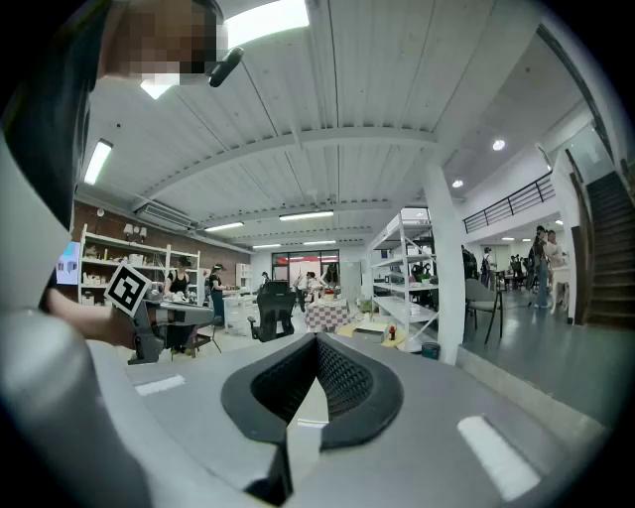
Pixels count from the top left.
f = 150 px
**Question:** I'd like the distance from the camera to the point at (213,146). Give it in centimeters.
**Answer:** 144.0 cm.

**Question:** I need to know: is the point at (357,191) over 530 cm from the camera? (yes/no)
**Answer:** No.

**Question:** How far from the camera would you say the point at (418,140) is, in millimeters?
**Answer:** 1254 mm.

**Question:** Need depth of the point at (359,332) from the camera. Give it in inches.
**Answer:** 42.1 in.

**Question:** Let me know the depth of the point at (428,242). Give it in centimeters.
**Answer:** 645.3 cm.

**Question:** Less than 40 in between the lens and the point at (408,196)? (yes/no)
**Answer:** No.

